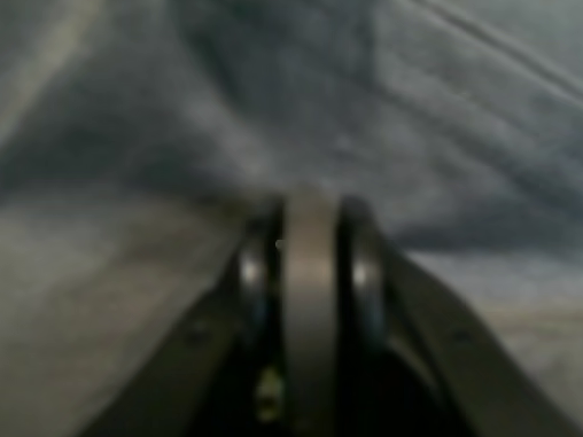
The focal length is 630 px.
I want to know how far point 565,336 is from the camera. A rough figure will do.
From the lens, point 565,336 is about 5 in away.
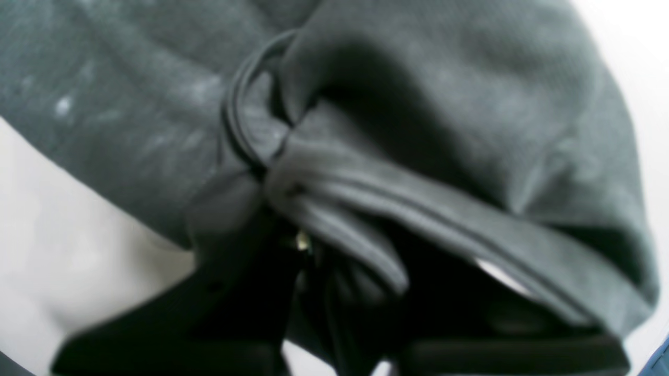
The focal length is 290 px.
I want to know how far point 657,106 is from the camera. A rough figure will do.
From the lens, point 657,106 is about 6 in away.
